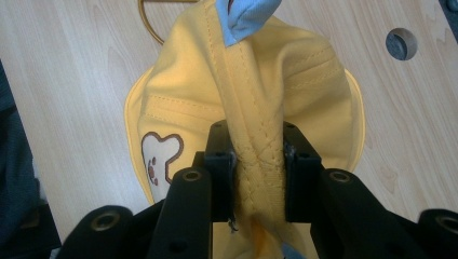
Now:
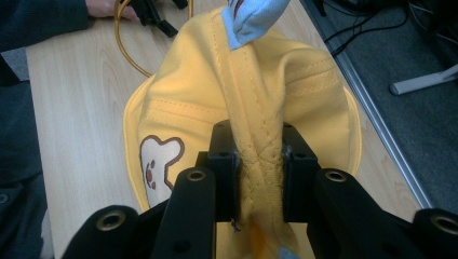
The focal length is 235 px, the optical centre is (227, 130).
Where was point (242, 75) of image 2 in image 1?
moved
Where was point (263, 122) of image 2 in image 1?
moved
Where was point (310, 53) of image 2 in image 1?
moved
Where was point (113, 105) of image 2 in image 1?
[94, 10]
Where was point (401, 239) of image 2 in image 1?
on the gripper
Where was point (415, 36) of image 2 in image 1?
out of view
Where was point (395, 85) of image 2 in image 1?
out of view
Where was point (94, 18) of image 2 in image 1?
out of view
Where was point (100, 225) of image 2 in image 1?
on the gripper
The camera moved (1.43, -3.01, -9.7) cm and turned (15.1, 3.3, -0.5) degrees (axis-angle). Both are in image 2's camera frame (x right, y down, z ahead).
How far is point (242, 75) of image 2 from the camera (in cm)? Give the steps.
Same point in image 1: it moved, so can't triangulate
Depth: about 9.0 cm
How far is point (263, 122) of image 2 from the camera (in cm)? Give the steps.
Same point in image 1: it moved, so can't triangulate
Depth: about 8.9 cm
